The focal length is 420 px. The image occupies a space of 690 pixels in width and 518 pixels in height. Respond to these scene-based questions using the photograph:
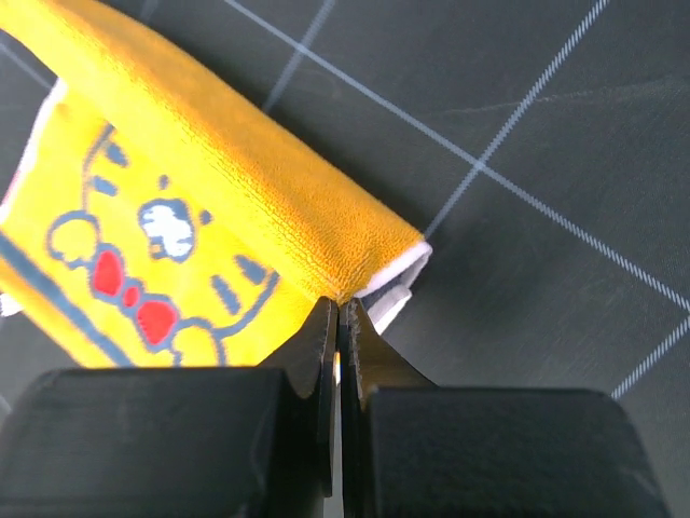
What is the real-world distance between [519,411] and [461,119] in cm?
18.1

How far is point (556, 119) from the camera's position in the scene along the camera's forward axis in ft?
0.588

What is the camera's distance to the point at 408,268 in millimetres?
180

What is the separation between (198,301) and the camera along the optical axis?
237 mm

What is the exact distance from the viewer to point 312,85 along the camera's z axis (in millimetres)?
217

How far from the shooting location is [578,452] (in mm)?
31

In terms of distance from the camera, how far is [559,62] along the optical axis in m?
0.178

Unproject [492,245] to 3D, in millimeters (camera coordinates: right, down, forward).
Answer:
(66, -6, 190)

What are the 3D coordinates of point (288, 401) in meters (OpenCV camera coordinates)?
(-0.006, 0.014, 0.042)

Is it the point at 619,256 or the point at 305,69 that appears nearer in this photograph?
the point at 619,256

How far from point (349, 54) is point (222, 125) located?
77 millimetres

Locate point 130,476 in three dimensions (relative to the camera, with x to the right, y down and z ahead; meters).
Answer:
(-0.015, 0.015, 0.030)

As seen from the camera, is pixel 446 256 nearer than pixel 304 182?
No

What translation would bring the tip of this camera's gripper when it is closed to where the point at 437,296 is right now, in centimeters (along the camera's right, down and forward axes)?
(4.6, 0.0, 5.0)

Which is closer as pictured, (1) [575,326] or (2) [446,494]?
(2) [446,494]

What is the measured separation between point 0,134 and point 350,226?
29.3 centimetres

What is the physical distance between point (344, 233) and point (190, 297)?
0.395 ft

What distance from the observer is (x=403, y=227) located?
16.9 centimetres

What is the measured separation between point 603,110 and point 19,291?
1.168 feet

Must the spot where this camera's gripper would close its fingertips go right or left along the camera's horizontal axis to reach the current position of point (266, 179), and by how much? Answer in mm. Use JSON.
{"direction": "left", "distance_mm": 29}

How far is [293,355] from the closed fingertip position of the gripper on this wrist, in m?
0.057

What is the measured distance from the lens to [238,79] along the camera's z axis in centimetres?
23.1

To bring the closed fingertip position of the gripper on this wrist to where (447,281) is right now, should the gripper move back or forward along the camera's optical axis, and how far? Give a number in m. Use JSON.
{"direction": "forward", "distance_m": 0.049}

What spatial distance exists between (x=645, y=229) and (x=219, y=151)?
176 millimetres

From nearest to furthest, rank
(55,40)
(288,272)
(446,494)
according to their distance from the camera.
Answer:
(446,494)
(288,272)
(55,40)

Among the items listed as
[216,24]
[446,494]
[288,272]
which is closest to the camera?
[446,494]

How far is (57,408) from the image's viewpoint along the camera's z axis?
0.107 feet
